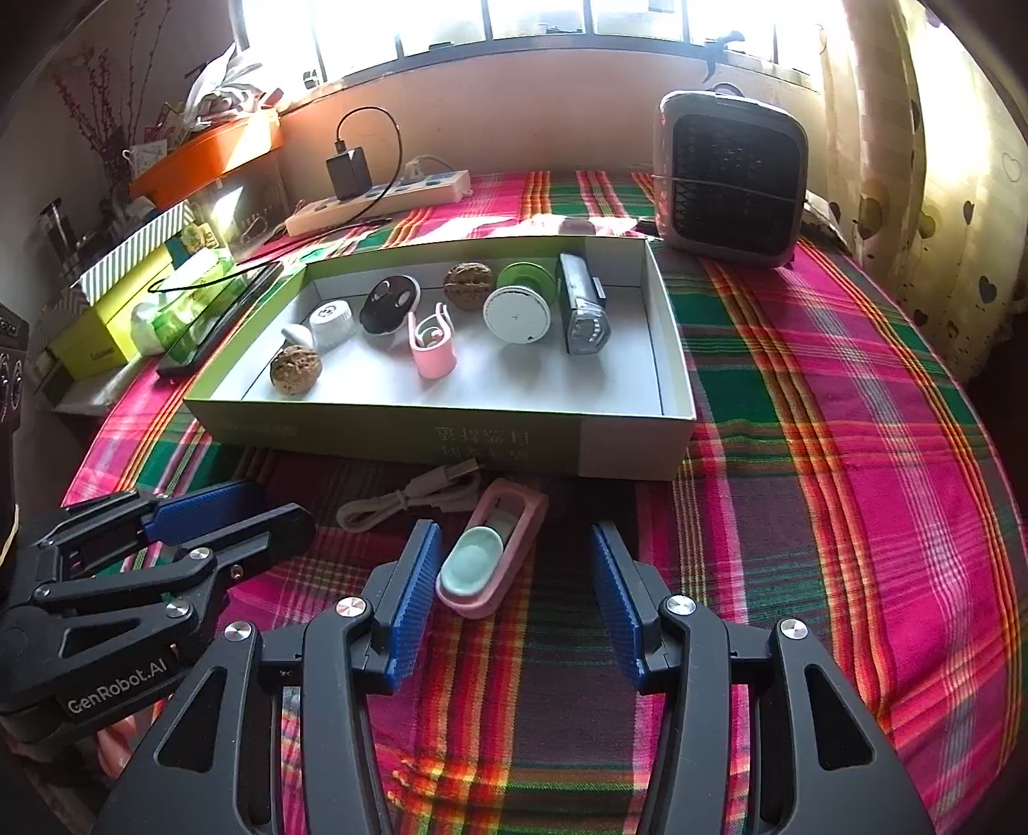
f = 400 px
The mint insert near (492, 553) is at a depth of 12.2 cm.
Of the green box near (450, 437) and the small grey heater near (729, 180), the one farther from the camera is the small grey heater.
Measured across, the mint insert near (492, 553) comes to 1.5 cm.
The charger near (348, 173) has a depth from the camera of 39.0 cm.
